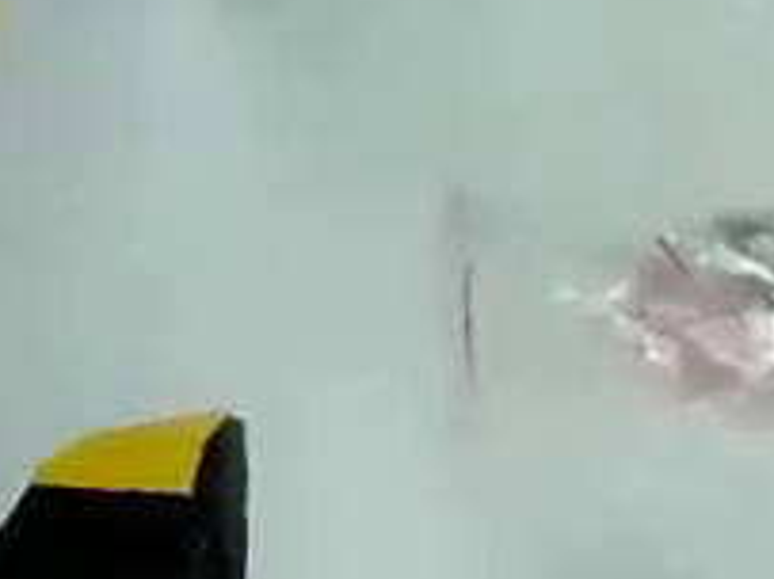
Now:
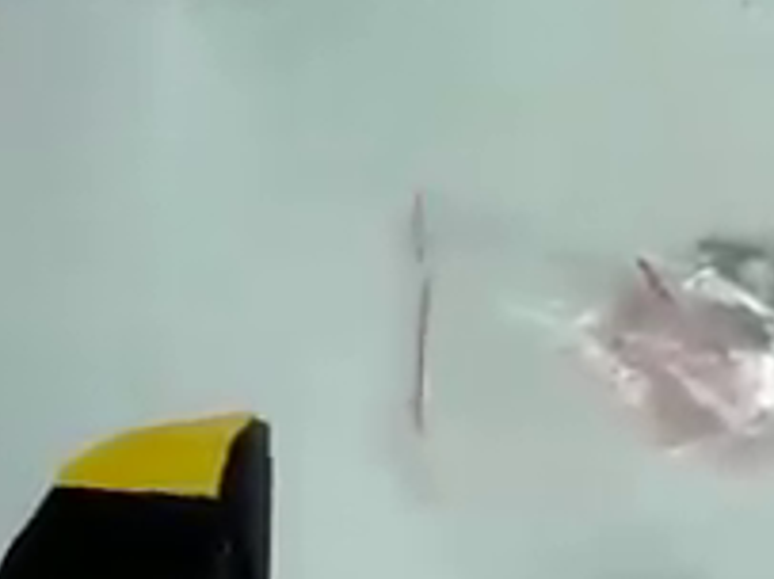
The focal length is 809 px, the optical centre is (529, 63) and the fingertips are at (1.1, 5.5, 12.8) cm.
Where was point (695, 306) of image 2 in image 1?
[710, 277]
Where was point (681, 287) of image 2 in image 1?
[697, 260]
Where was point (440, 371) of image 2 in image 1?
[484, 343]
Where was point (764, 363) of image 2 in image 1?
out of view
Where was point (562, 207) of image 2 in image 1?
[570, 204]
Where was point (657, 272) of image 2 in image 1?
[674, 248]
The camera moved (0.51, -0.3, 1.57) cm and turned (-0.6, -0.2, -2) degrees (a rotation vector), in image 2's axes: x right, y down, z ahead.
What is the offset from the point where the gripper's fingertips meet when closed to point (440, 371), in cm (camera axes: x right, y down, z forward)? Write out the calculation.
Match in image 1: (484, 343)
Lens distortion: noticeable, but triangulation still works here
Without the rotation = (484, 343) rotated by (0.6, 0.2, 2) degrees = (477, 332)
Parallax in y = 332 - 371 = -39 px
Pixels from centre = 332 - 63 = 269 px
Depth = (focal length * move down - pixels from centre * move ahead) / parallax = (809 * (-0.3) - 269 * 1.57) / (-39) = (-242.7 - 422.33) / (-39) = -665.03 / (-39) = 17.1 cm
Right of the camera ≈ -2.0 cm
Down from the camera ≈ 6.9 cm
From the fingertips = (right, down, depth) - fingertips = (-2.0, 6.9, 17.1) - (1.1, 5.5, 12.8) = (-3.1, 1.4, 4.3) cm
Between the fingers? no
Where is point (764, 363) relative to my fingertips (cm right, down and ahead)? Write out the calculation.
Match in image 1: out of view, so can't triangulate
Estimated depth ≈ 18.2 cm
Right of the camera ≈ 5.7 cm
Down from the camera ≈ 7.3 cm
From the fingertips = (right, down, depth) - fingertips = (5.7, 7.3, 18.2) - (1.1, 5.5, 12.8) = (4.6, 1.8, 5.4) cm
Between the fingers? no
